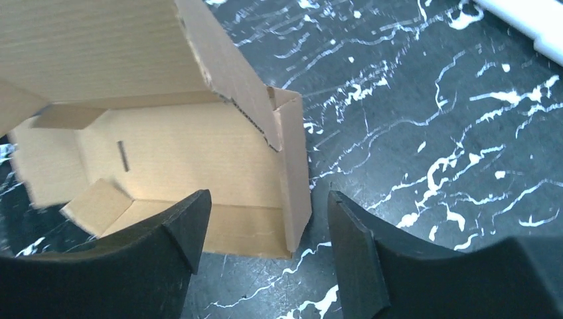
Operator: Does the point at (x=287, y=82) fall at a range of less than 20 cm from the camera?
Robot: Nope.
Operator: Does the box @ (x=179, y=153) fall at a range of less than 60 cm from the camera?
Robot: Yep.
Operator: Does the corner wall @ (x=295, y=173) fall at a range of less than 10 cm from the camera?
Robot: Nope.
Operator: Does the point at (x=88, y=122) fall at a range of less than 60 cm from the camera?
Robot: Yep.
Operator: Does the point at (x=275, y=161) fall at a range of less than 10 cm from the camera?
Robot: Nope.
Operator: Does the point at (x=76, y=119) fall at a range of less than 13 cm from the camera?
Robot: Nope.
